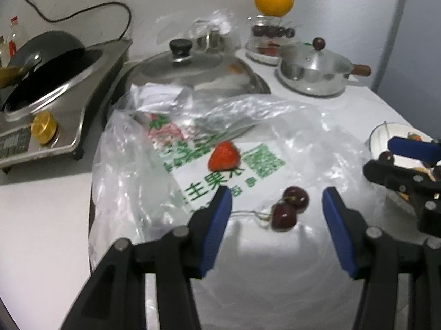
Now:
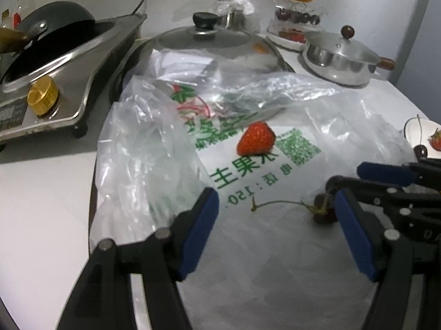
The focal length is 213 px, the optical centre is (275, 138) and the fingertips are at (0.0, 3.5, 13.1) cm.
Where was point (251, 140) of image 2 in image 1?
[218, 158]
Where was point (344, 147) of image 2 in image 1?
[306, 159]
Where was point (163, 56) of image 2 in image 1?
[140, 90]
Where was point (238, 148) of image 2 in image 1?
[208, 165]
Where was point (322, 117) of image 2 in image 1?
[287, 132]
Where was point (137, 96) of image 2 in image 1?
[119, 129]
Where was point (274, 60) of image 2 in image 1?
[247, 79]
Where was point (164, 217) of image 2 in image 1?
[144, 225]
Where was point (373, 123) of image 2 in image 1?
[333, 135]
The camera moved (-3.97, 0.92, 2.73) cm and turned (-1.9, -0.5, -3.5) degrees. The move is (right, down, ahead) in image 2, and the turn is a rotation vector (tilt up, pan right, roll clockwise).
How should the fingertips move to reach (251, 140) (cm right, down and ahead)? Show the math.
In image 1: (218, 158)
Lens distortion: small
Corrected for the turn = (218, 158) rotated by (1.9, 0.5, 3.5) degrees = (219, 147)
Disparity in x = 219 − 251 = -32 px
Pixels from centre = 219 − 275 = -56 px
Depth = (focal length × move right − pixels from centre × move ahead) ÷ disparity = (213 × (-3.97) − (-56) × 2.73) ÷ (-32) = (-845.61 − (-152.88)) ÷ (-32) = -692.73 ÷ (-32) = 21.6 cm
Right of the camera = (x − centre x) × depth ÷ focal length = (251 − 275) × 21.6 ÷ 213 = -2.4 cm
Down from the camera = (y − centre y) × depth ÷ focal length = (140 − 138) × 21.6 ÷ 213 = 0.2 cm
From the fingertips = (right, down, depth) − fingertips = (-2.4, 0.2, 21.6) − (0.0, 3.5, 13.1) = (-2.4, -3.3, 8.5) cm
Between the fingers? no
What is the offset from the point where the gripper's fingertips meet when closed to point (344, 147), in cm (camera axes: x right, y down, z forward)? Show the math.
In image 1: (306, 159)
Lens distortion: small
Corrected for the turn = (306, 159) rotated by (1.9, 0.5, 3.5) degrees = (307, 154)
Disparity in x = 307 − 344 = -37 px
Pixels from centre = 307 − 275 = 32 px
Depth = (focal length × move right − pixels from centre × move ahead) ÷ disparity = (213 × (-3.97) − 32 × 2.73) ÷ (-37) = (-845.61 − 87.36) ÷ (-37) = -932.97 ÷ (-37) = 25.2 cm
Right of the camera ≈ 8.6 cm
Down from the camera ≈ 1.1 cm
From the fingertips = (right, down, depth) − fingertips = (8.6, 1.1, 25.2) − (0.0, 3.5, 13.1) = (8.6, -2.4, 12.1) cm
Between the fingers? no
